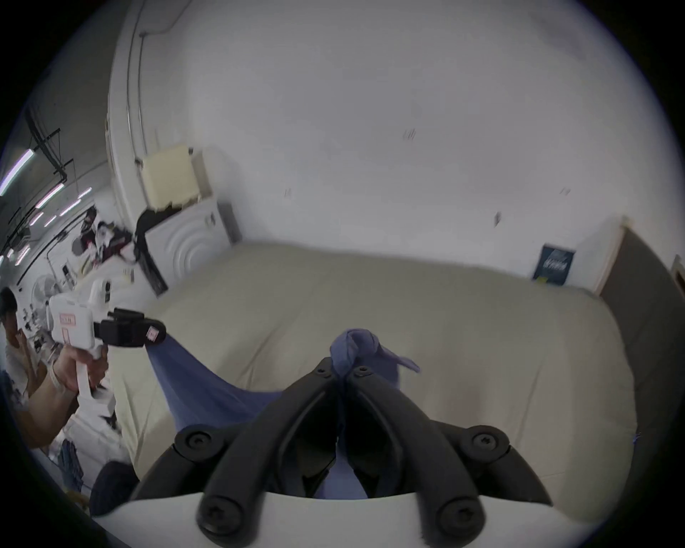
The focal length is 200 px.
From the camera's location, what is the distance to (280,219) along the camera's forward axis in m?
1.145

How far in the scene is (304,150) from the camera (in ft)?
2.701

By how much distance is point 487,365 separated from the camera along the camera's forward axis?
1.154ft

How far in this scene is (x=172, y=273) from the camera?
971 mm

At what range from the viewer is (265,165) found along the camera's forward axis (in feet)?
3.192

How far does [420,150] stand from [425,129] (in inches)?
3.19

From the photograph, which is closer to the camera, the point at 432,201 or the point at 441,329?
the point at 441,329

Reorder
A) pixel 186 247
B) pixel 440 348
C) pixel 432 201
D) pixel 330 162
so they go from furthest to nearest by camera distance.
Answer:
pixel 186 247
pixel 330 162
pixel 432 201
pixel 440 348

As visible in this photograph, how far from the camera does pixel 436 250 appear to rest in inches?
31.27

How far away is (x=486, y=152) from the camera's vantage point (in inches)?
19.44

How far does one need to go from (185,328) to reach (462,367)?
0.892m

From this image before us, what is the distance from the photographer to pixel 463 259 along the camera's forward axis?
0.748m

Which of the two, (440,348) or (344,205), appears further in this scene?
(344,205)

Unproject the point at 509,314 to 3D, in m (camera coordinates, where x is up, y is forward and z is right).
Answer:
(-0.116, 0.451, 0.485)

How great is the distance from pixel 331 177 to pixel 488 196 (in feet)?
2.148

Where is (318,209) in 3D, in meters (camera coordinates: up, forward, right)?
(0.324, 0.981, -0.124)

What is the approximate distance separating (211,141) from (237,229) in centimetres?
73.6

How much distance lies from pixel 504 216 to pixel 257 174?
125.1cm

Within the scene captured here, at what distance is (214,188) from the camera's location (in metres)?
1.336

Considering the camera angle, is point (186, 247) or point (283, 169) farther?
point (186, 247)

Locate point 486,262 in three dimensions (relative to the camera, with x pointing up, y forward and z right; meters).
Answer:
(0.051, 0.699, 0.590)

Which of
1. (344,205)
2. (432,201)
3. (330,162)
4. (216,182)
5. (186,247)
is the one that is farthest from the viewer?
(216,182)

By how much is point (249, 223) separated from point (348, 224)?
0.803m
